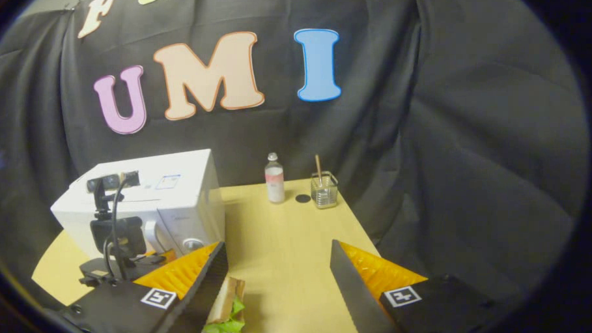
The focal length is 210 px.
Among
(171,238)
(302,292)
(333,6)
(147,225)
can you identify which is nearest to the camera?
(147,225)

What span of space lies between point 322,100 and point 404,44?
1.499 feet

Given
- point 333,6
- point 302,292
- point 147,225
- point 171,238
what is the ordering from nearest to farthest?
point 147,225 → point 171,238 → point 302,292 → point 333,6

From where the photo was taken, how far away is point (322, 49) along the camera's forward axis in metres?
0.60

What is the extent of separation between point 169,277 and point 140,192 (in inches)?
13.94

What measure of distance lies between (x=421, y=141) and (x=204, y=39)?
90.5cm

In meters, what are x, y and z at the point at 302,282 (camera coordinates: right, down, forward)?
(0.021, 0.305, 0.415)

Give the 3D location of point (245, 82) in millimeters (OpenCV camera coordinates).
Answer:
(-164, -314, 623)

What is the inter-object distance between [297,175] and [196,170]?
1.518 feet

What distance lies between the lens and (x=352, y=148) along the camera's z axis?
80.9 cm

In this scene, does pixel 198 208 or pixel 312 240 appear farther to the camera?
pixel 312 240

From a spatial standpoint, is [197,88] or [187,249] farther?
[197,88]

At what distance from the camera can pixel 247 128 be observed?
2.312 ft

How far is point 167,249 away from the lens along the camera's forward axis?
332mm

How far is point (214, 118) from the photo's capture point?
0.67 m

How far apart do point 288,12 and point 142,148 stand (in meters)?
0.79

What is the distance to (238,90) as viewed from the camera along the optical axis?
24.94 inches

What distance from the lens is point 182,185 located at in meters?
0.37

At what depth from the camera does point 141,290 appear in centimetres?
5.8

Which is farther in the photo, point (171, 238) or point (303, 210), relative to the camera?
point (303, 210)

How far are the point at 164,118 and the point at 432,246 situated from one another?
4.084 feet

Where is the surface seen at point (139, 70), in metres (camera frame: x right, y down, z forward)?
(-0.558, -0.393, 0.515)

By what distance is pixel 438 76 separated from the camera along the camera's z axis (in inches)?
22.28
